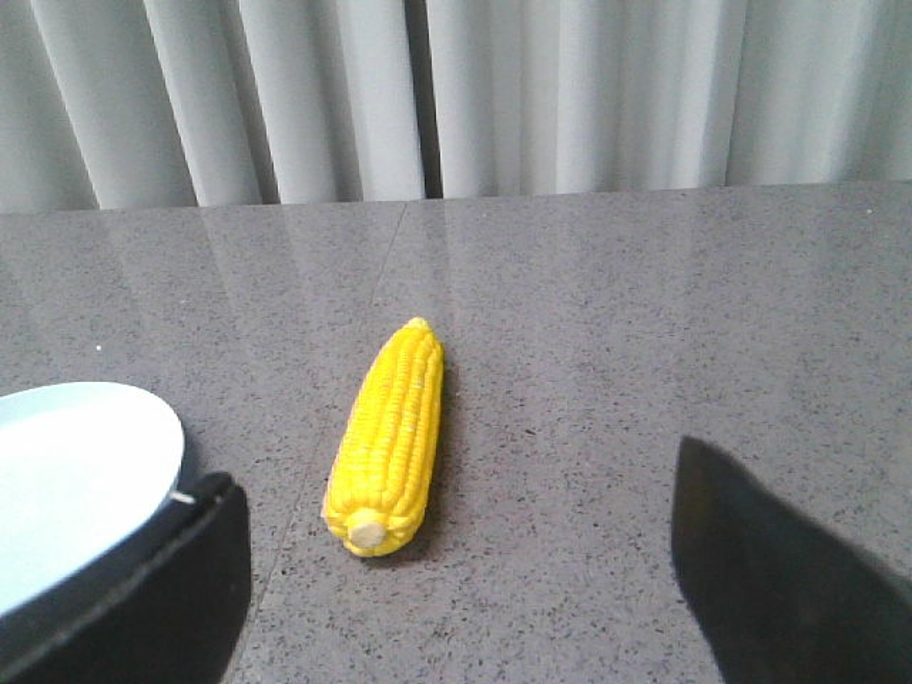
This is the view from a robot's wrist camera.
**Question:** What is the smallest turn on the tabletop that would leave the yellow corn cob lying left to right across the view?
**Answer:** 83°

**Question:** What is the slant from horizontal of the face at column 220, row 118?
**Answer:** 90°

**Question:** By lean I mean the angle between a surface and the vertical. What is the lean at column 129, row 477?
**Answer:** 85°

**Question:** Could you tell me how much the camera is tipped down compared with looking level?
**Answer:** 33°

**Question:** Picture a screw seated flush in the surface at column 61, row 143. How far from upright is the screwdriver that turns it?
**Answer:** 89°

